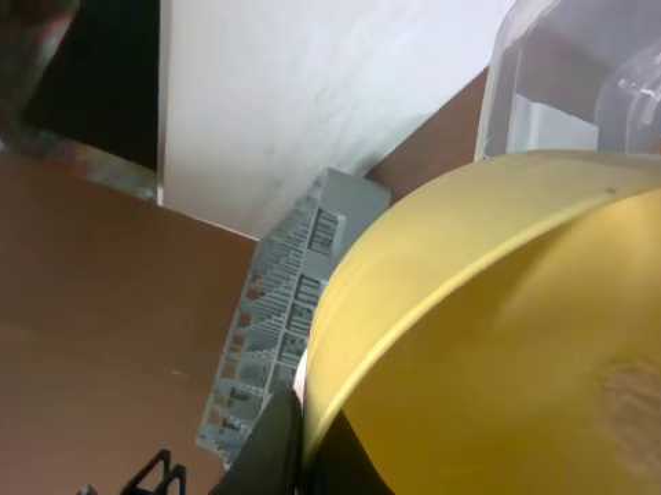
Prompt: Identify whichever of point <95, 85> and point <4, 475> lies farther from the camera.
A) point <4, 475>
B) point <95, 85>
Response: A)

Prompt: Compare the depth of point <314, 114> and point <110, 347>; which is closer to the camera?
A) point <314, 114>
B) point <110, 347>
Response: A)

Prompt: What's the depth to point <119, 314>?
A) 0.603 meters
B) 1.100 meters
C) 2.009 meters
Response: B)

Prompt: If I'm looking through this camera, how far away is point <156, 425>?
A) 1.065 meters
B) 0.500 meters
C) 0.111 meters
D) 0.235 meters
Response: A)

